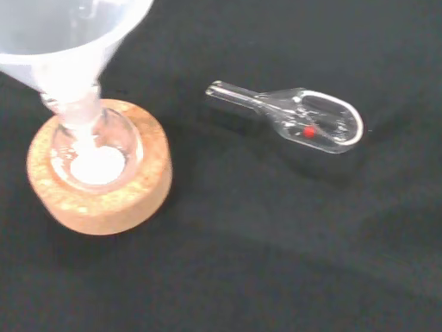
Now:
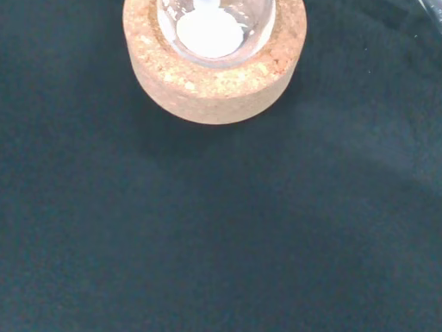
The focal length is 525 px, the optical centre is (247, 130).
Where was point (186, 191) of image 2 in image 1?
[94, 290]
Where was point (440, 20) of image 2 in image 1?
[275, 122]
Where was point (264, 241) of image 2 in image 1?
[159, 317]
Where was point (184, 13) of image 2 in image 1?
[71, 158]
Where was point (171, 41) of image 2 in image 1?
[65, 179]
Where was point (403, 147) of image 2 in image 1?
[260, 222]
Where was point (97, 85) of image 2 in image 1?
[18, 222]
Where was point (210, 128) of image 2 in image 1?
[110, 237]
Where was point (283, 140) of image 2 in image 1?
[167, 235]
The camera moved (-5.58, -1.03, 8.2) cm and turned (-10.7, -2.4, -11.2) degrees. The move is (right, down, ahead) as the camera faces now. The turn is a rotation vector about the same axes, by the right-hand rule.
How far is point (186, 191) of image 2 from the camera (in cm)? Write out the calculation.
Same point in image 1: (94, 290)
Lens distortion: small
Without the rotation = (94, 290) rotated by (10.7, 2.4, 11.2) degrees = (105, 158)
Disparity in x = 105 - 186 = -81 px
Pixels from centre = 105 - 247 = -142 px
Depth = (focal length * move right - pixels from centre * move ahead) / disparity = (525 * (-5.58) - (-142) * 8.2) / (-81) = (-2929.5 - (-1164.4)) / (-81) = -1765.1 / (-81) = 21.8 cm
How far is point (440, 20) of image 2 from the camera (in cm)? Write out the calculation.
Same point in image 1: (275, 122)
Lens distortion: small
Without the rotation = (275, 122) rotated by (10.7, 2.4, 11.2) degrees = (309, 31)
Disparity in x = 309 - 440 = -131 px
Pixels from centre = 309 - 247 = 62 px
Depth = (focal length * move right - pixels from centre * move ahead) / disparity = (525 * (-5.58) - 62 * 8.2) / (-131) = (-2929.5 - 508.4) / (-131) = -3437.9 / (-131) = 26.2 cm
